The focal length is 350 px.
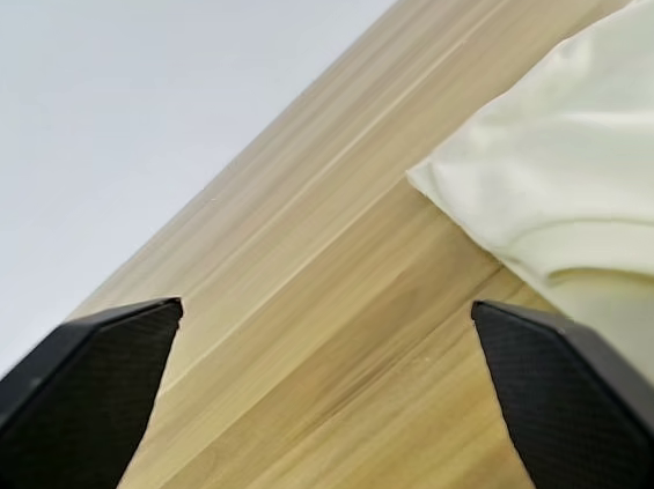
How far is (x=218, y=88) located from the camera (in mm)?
486

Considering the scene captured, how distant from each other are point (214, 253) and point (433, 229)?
234mm

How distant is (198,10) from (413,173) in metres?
0.385

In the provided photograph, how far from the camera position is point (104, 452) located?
6.3 centimetres

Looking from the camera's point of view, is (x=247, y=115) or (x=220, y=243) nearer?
(x=220, y=243)

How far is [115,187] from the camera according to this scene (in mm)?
489

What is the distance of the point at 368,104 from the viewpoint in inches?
13.65

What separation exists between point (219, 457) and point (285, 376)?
0.056 metres

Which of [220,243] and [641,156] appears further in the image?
[220,243]

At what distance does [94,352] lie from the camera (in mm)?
61

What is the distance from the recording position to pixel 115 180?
1.594 feet

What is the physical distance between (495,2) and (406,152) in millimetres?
176

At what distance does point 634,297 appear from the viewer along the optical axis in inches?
4.91

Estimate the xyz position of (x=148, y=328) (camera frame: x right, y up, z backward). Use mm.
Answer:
(-41, -20, -80)

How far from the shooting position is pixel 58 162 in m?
0.456

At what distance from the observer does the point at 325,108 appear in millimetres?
415

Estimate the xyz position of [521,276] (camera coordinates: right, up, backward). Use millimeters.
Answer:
(84, -14, -153)

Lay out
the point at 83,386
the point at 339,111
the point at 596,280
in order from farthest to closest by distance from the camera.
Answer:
the point at 339,111 → the point at 596,280 → the point at 83,386

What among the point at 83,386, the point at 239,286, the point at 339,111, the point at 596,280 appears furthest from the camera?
the point at 339,111

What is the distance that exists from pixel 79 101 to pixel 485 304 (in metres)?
0.527

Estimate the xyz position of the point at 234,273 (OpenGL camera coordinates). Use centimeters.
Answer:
(-8.0, -2.5, -30.1)

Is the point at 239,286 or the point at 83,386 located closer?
the point at 83,386

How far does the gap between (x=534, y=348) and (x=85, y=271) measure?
1.980ft
